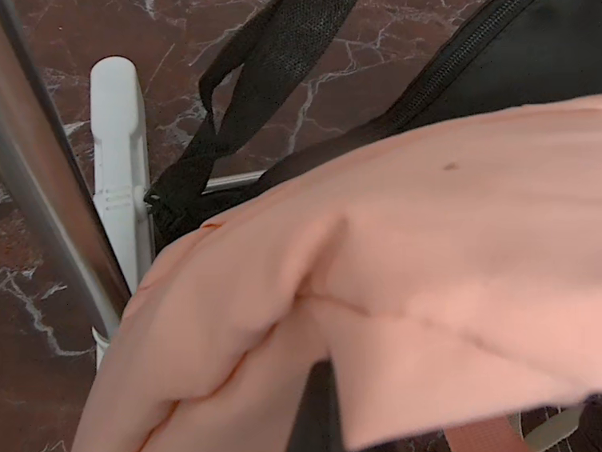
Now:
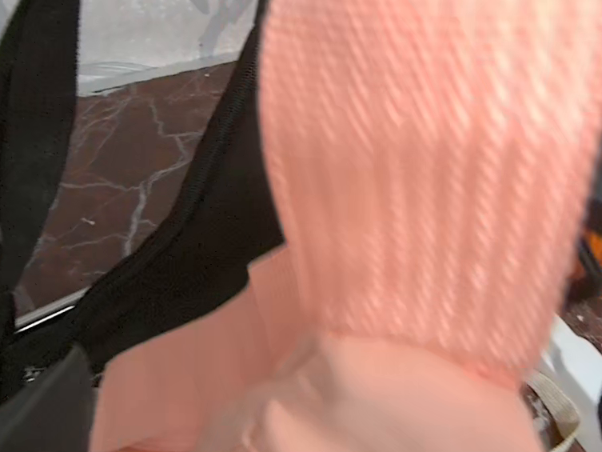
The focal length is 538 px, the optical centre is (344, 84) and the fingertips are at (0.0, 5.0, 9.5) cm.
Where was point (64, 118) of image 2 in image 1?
out of view
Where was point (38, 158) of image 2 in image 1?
[307, 28]
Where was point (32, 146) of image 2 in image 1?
[304, 15]
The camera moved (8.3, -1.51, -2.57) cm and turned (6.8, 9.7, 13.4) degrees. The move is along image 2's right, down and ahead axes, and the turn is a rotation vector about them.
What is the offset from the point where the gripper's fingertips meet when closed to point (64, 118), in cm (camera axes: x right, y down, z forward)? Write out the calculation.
Match in image 1: out of view, so can't triangulate
Estimated depth ≈ 21.4 cm
Right of the camera = (x - centre x) × depth / focal length = (64 - 344) × 21.4 / 538 = -11.1 cm
Down from the camera = (y - centre y) × depth / focal length = (118 - 84) × 21.4 / 538 = 1.4 cm
From the fingertips = (right, down, depth) - fingertips = (-11.1, 1.4, 21.4) - (0.0, 5.0, 9.5) = (-11.1, -3.6, 11.9) cm
If I closed now, would that point be between the fingertips? no
